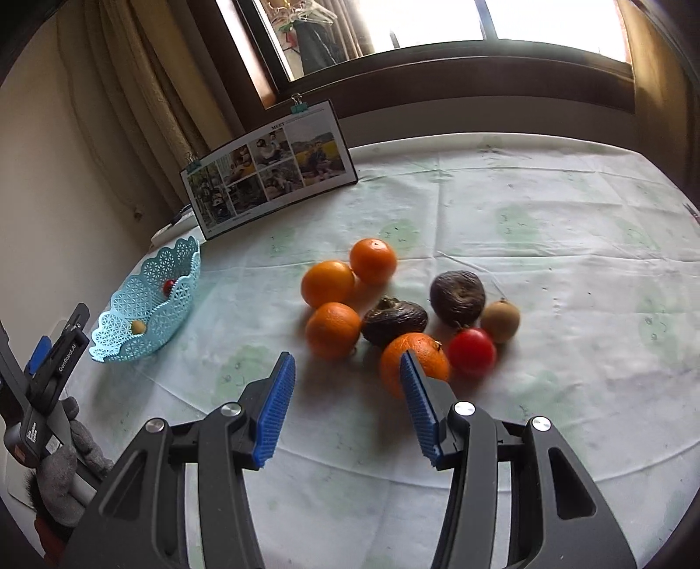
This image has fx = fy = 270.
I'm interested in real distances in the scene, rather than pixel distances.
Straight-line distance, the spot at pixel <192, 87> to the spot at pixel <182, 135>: 6.5 inches.
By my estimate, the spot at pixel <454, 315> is 6.2 inches from the camera.
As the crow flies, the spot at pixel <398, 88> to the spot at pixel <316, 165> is 16.7 inches.
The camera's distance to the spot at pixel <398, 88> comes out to 21.9 inches.
